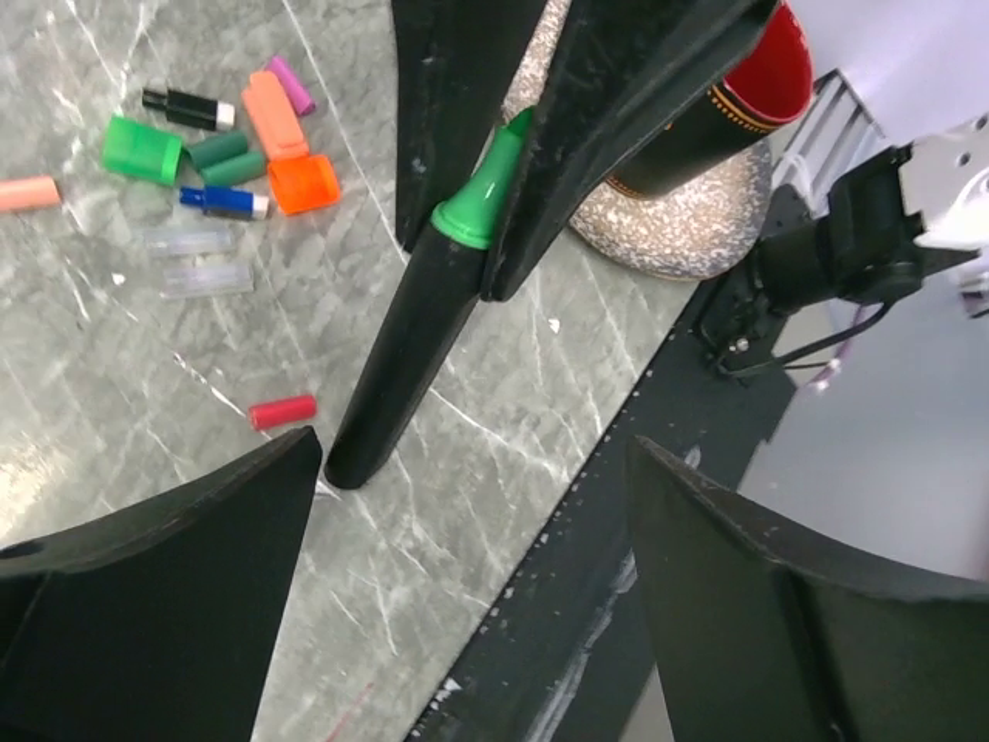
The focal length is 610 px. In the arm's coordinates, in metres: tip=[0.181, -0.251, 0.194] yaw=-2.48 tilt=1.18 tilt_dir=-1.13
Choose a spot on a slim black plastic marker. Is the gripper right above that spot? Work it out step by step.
Slim black plastic marker: pixel (438, 294)
Going straight down, the gripper lands at: (308, 484)
Gap right in the image ~ -0.020 m (measured in the arm's xy plane; from this camera angle, the point appears right of the landing spot)
Gap up in the image ~ 0.028 m
Image right, in the arm's axes = (cos(yaw), sin(yaw)) = (cos(-2.48), sin(-2.48)) = (-0.789, -0.614)
Image up, in the arm's axes = (-sin(yaw), cos(yaw)) = (0.614, -0.789)
Move = gap right * image right + gap up * image up = -0.020 * (-0.789, -0.614) + 0.028 * (0.614, -0.789) = (0.033, -0.010) m
Goal = tip + move = (0.181, -0.251) + (0.033, -0.010) = (0.214, -0.261) m
Length of the move = sqrt(0.033**2 + (-0.010)**2) = 0.034 m
Lined up (within 0.02 m)? 0.034 >= 0.02, so no
